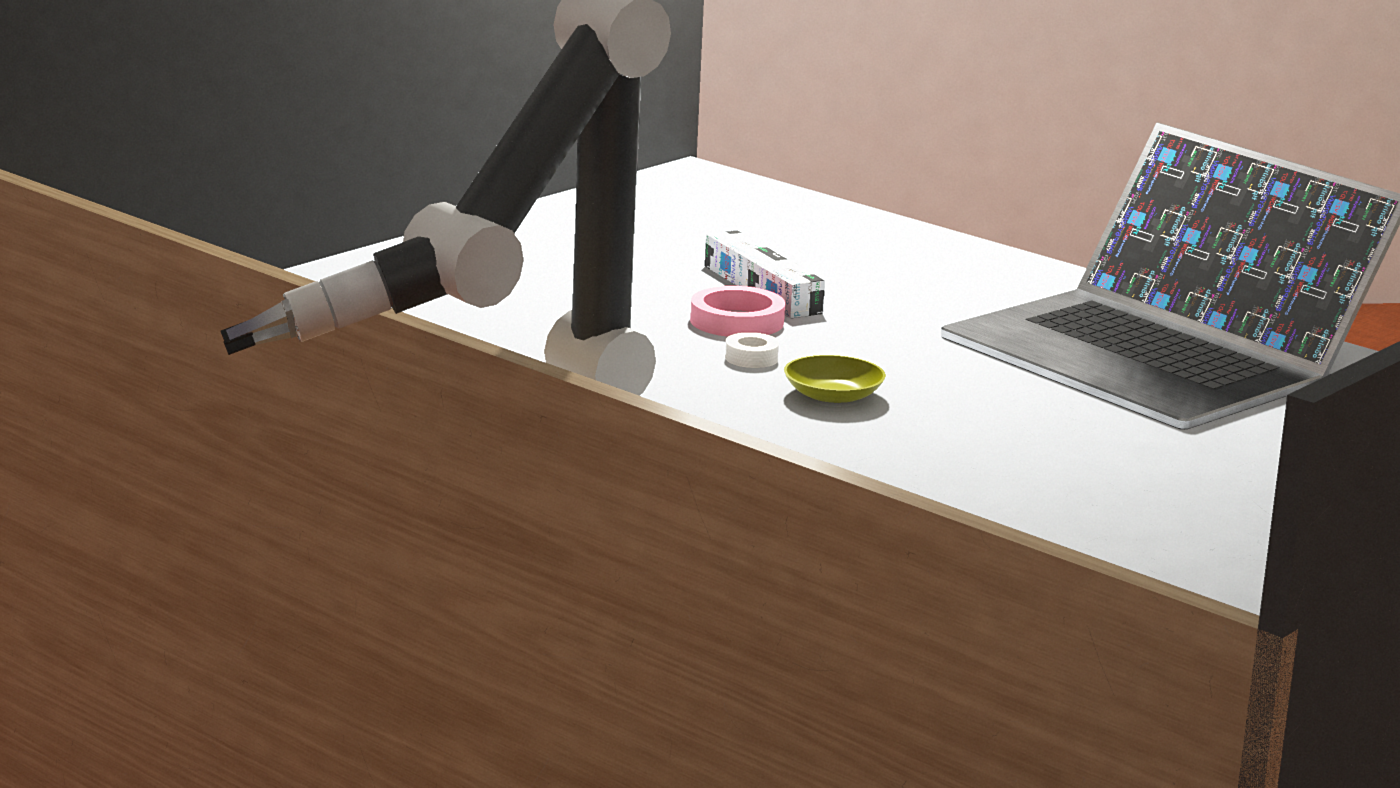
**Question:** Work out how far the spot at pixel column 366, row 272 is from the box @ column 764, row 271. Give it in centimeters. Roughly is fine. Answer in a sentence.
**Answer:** The spot at pixel column 366, row 272 and the box @ column 764, row 271 are 88 cm apart.

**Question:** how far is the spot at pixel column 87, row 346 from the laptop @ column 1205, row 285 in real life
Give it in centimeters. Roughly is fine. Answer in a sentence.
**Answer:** The straight-line distance between the laptop @ column 1205, row 285 and the spot at pixel column 87, row 346 is 122 cm.

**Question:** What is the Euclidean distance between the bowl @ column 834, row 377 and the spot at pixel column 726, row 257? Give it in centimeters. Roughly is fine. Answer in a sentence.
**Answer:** Measured point to point, the bowl @ column 834, row 377 and the spot at pixel column 726, row 257 are 34 cm apart.

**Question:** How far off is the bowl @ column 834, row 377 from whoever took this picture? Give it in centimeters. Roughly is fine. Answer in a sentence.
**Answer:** Measured from the camera, the bowl @ column 834, row 377 is 297 cm away.

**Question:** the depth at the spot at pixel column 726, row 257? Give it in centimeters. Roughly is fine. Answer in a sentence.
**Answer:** From the viewpoint of this photo, the spot at pixel column 726, row 257 is 326 cm away.

